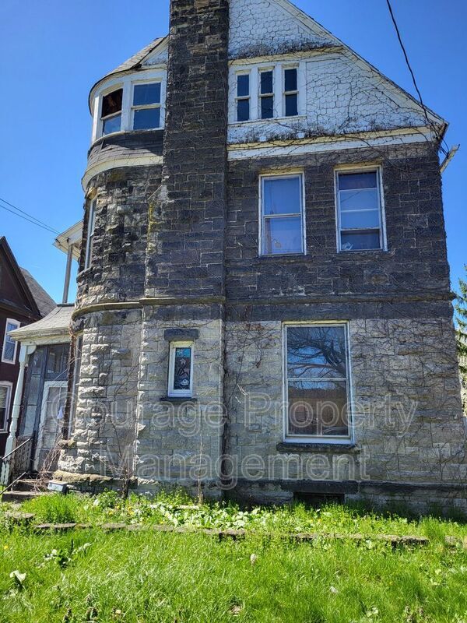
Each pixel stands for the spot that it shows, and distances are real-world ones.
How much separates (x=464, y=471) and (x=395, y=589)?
4158 mm

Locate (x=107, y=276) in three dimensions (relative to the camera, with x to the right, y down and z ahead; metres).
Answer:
(-2.67, -0.74, 10.07)

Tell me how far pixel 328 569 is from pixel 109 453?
544 centimetres

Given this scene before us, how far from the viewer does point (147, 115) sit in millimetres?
10867

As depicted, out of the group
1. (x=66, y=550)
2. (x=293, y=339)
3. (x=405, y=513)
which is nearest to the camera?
(x=66, y=550)

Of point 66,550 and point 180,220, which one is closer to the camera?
point 66,550

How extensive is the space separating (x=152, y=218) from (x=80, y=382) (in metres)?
3.71

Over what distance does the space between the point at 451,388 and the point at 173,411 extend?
495 cm

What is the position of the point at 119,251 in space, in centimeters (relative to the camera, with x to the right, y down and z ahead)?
(-243, -127, 1011)

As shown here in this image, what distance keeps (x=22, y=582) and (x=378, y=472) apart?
19.2ft

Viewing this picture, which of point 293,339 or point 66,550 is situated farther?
point 293,339

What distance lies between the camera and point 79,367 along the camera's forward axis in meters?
10.6

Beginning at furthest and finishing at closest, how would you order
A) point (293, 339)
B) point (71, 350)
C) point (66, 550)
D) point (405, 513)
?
1. point (71, 350)
2. point (293, 339)
3. point (405, 513)
4. point (66, 550)

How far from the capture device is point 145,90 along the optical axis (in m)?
11.0

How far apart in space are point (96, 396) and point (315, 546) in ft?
18.1

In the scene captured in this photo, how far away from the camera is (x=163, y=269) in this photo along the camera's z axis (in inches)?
375

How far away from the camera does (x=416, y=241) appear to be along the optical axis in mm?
8836

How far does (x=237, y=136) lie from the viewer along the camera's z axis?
10.0 m

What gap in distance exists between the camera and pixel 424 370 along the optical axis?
8383 millimetres

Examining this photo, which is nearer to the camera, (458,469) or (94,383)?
(458,469)

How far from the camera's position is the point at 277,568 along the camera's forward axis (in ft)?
15.7

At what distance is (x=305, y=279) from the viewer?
29.9ft

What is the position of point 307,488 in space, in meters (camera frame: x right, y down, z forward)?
(1.28, 3.09, 8.26)
